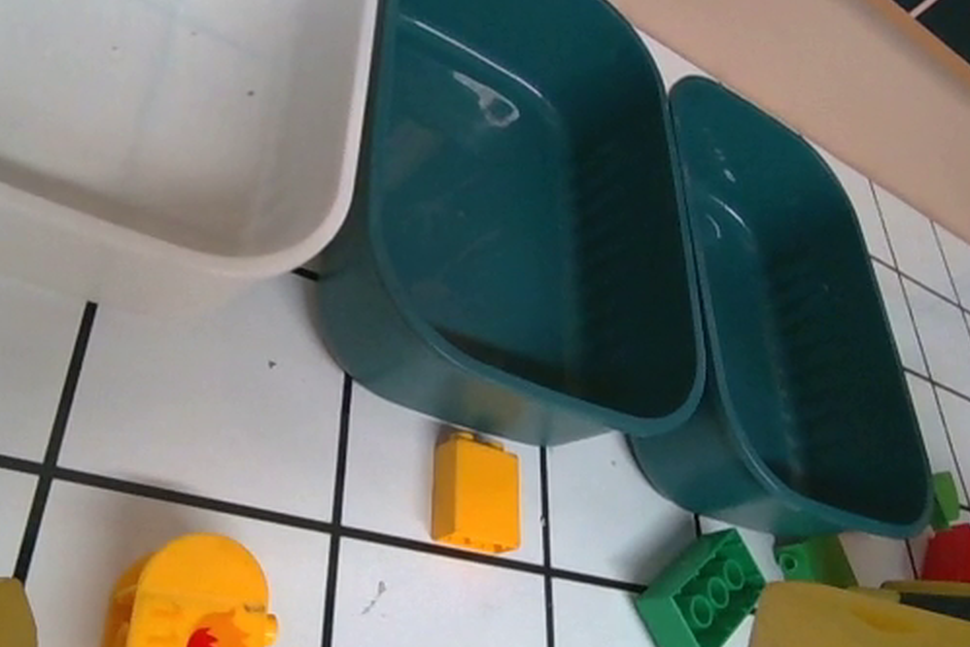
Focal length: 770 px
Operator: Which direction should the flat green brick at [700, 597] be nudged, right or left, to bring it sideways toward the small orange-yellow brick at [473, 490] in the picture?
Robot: Left.
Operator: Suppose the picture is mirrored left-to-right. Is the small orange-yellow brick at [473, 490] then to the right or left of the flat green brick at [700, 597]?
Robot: Right.
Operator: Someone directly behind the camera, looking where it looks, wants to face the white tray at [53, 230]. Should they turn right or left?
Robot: Left.
